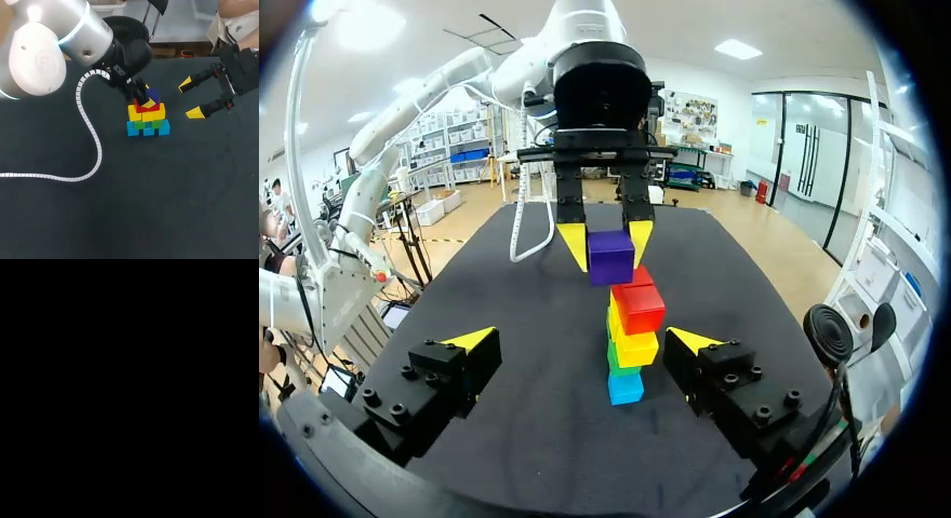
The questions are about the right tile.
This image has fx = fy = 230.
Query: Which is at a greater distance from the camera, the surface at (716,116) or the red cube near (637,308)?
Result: The surface at (716,116) is the farther one.
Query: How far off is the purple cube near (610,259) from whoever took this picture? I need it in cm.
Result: Somewhere near 15.2 cm.
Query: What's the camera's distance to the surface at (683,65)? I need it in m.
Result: That's 3.049 m.
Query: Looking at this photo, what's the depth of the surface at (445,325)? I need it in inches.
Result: That's 11.0 in.
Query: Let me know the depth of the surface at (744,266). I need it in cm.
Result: The surface at (744,266) sits about 41.4 cm away.
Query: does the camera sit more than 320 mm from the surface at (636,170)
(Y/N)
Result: N
